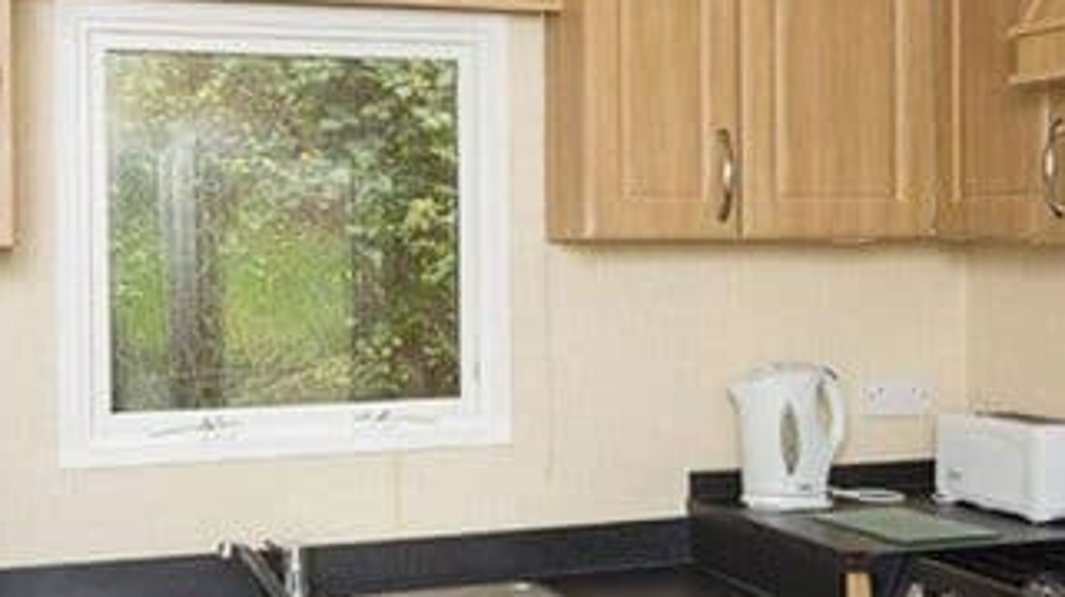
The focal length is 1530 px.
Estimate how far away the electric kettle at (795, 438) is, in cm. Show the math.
Opposite edges: (788, 364), (788, 512)
Real span ≈ 30.3 cm
Span in the image = 512 − 364 = 148 px
Depth = focal length × real span ÷ span in the image = 1530 × 30.3 ÷ 148 = 313.2 cm
